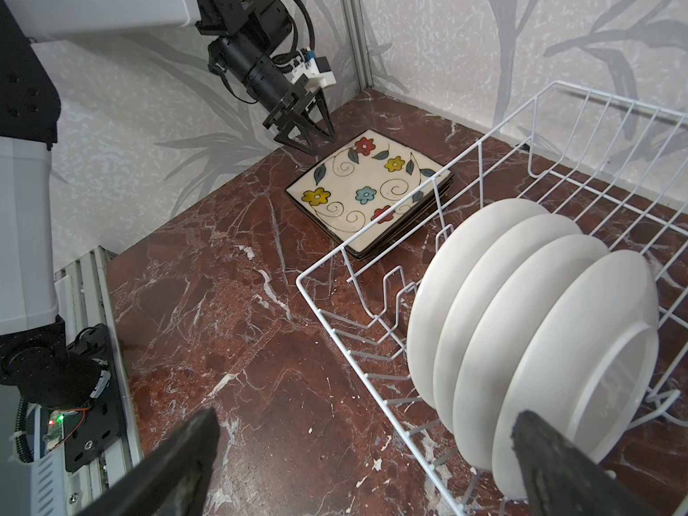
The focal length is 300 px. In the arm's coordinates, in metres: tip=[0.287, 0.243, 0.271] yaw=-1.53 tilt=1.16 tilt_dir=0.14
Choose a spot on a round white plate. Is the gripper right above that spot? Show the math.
Round white plate: pixel (533, 288)
Going straight down, the gripper lands at: (414, 482)
Gap right in the image ~ 0.099 m
Gap up in the image ~ 0.084 m
Image right, in the arm's axes = (cos(yaw), sin(yaw)) = (cos(-1.53), sin(-1.53)) = (0.041, -0.999)
Image up, in the arm's axes = (-sin(yaw), cos(yaw)) = (0.999, 0.041)
Move = gap right * image right + gap up * image up = 0.099 * (0.041, -0.999) + 0.084 * (0.999, 0.041) = (0.088, -0.095) m
Goal = tip + move = (0.287, 0.243) + (0.088, -0.095) = (0.375, 0.148) m
Distance to move = sqrt(0.088**2 + (-0.095)**2) = 0.129 m
Lined up (within 0.02 m)? 0.129 >= 0.02, so no
